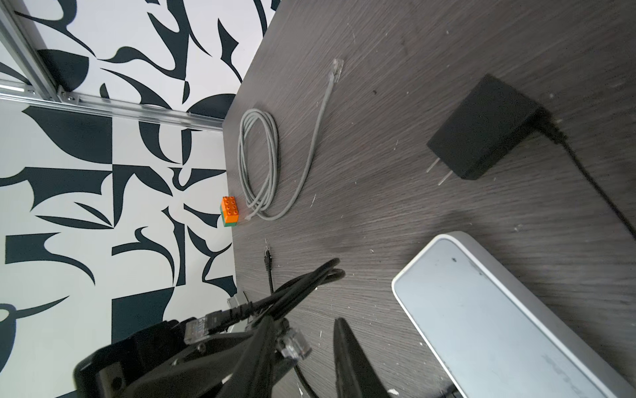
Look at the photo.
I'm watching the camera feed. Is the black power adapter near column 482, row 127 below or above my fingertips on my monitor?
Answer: above
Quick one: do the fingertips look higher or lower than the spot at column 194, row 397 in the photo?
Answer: higher
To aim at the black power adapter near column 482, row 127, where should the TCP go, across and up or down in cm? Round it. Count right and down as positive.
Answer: 11, -6
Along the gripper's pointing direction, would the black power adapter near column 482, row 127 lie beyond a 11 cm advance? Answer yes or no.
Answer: no
